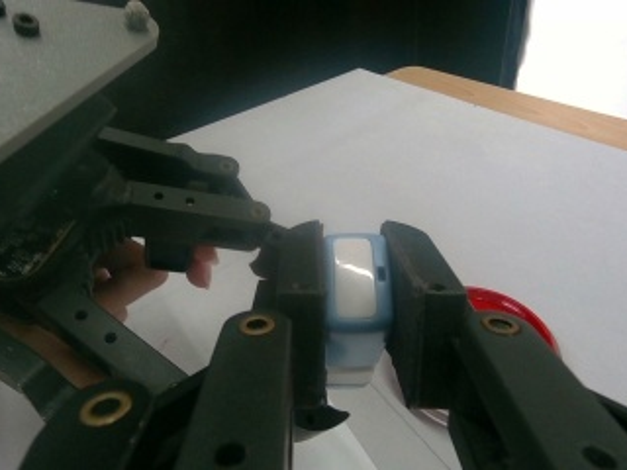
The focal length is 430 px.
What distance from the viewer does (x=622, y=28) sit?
4.203 feet

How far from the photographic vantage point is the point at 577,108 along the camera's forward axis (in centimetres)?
45.6

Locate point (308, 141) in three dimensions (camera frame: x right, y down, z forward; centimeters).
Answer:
(-0.5, -9.5, 43.4)

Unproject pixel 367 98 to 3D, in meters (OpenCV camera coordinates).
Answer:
(0.063, -0.159, 0.497)

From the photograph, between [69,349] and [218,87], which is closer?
[69,349]

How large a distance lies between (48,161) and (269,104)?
431 mm

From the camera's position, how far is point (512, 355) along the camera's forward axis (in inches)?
2.48

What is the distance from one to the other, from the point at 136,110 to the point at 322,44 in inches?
22.44

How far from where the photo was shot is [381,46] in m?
1.35

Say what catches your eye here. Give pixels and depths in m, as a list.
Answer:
- blue-white block [351,281]: 0.091 m

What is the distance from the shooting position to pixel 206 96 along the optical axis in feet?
3.93

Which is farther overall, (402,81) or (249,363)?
(402,81)

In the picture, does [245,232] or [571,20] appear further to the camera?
[571,20]

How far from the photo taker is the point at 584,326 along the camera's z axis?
0.738ft

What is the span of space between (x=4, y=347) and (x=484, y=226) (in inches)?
10.97

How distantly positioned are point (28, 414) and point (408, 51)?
1.44 meters

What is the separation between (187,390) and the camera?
0.06 meters

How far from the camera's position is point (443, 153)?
1.255 ft
